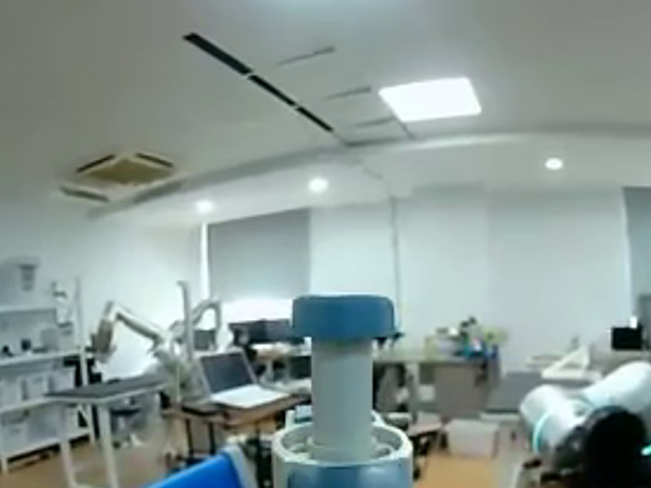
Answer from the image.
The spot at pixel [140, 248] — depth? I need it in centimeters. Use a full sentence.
The spot at pixel [140, 248] sits 594.1 centimeters from the camera.
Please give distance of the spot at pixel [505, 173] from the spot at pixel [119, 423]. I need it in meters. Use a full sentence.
Measured point to point, the spot at pixel [505, 173] and the spot at pixel [119, 423] are 4.700 meters apart.
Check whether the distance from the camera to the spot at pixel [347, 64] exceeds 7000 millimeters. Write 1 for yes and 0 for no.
0
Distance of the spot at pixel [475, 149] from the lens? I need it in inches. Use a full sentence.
The spot at pixel [475, 149] is at a depth of 163.2 inches.
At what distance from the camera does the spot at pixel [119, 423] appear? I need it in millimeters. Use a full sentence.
The distance between the lens and the spot at pixel [119, 423] is 4696 millimeters.
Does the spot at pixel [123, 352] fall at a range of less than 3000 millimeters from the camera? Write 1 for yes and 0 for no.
0
